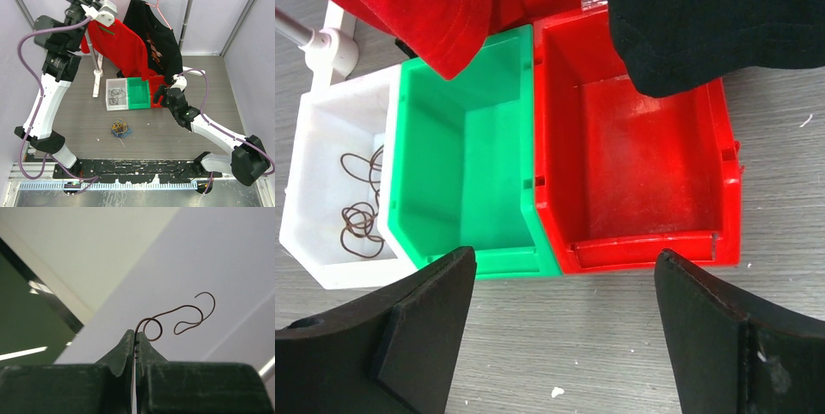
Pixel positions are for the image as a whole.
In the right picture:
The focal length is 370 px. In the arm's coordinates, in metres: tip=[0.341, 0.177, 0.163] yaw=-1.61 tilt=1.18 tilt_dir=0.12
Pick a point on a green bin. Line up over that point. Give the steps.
Green bin: pixel (468, 164)
Going straight down, the gripper lands at: (634, 286)
Error right in the picture ≈ -0.153 m
Error up in the picture ≈ 0.119 m
Picture right, in the arm's axes = (cos(yaw), sin(yaw)) = (cos(-1.61), sin(-1.61)) = (-0.039, -0.999)
Picture up, in the arm's axes = (-sin(yaw), cos(yaw)) = (0.999, -0.039)
Move = error right × picture right + error up × picture up = -0.153 × (-0.039, -0.999) + 0.119 × (0.999, -0.039) = (0.125, 0.148) m
Target = tip + move = (0.341, 0.177) + (0.125, 0.148) = (0.466, 0.325) m
Distance to move = √(0.125² + 0.148²) = 0.194 m
Lined up before the move (within 0.02 m)? 0.194 ≥ 0.02, so no
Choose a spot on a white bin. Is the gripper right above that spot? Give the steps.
White bin: pixel (316, 186)
Going straight down, the gripper lands at: (634, 286)
Error right in the picture ≈ -0.278 m
Error up in the picture ≈ 0.094 m
Picture right, in the arm's axes = (cos(yaw), sin(yaw)) = (cos(-1.61), sin(-1.61)) = (-0.039, -0.999)
Picture up, in the arm's axes = (-sin(yaw), cos(yaw)) = (0.999, -0.039)
Move = error right × picture right + error up × picture up = -0.278 × (-0.039, -0.999) + 0.094 × (0.999, -0.039) = (0.105, 0.274) m
Target = tip + move = (0.341, 0.177) + (0.105, 0.274) = (0.446, 0.451) m
Distance to move = √(0.105² + 0.274²) = 0.293 m
Lined up (within 0.02 m)? 0.293 ≥ 0.02, so no
